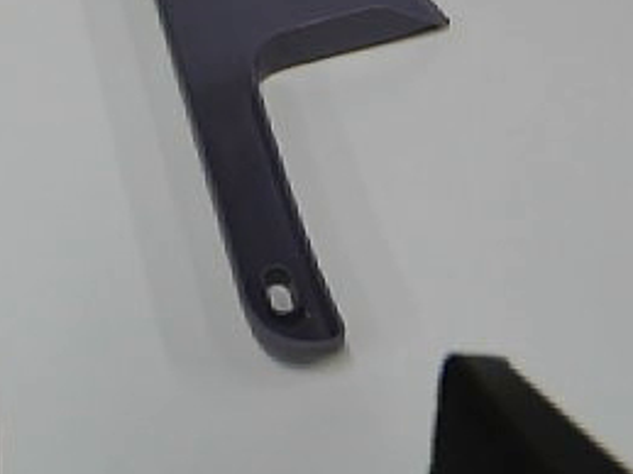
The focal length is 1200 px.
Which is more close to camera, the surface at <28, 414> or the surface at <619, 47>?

The surface at <28, 414>.

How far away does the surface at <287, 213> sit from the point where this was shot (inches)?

17.7 in.

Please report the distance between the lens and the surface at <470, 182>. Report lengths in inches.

18.2 in.

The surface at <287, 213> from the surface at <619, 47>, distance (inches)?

6.2 in.

